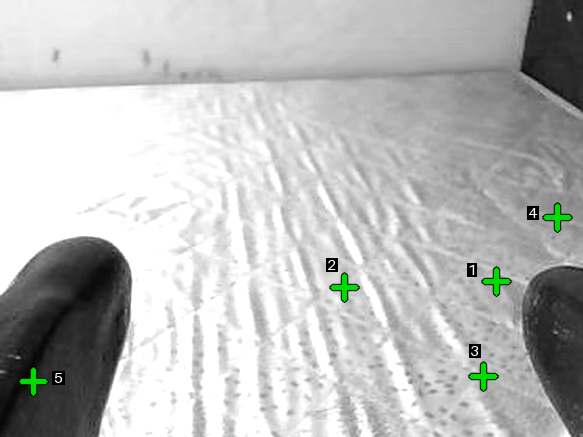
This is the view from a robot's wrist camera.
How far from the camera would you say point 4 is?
approximately 90.7 centimeters
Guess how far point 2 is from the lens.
approximately 74.9 centimeters
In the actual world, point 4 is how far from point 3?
approximately 37.3 centimeters
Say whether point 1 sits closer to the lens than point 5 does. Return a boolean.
false
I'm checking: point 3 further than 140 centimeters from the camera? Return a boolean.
false
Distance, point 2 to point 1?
approximately 18.8 centimeters
